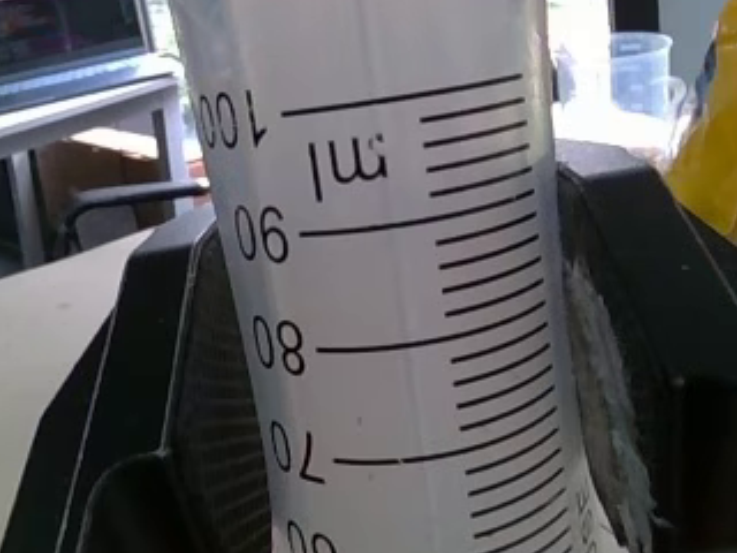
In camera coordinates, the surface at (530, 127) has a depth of 3 in.
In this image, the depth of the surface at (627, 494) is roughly 3 in.
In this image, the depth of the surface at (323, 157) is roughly 3 in.
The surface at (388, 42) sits 3 in from the camera.
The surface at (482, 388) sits 3 in from the camera.
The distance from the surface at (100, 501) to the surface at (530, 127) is 2 in.
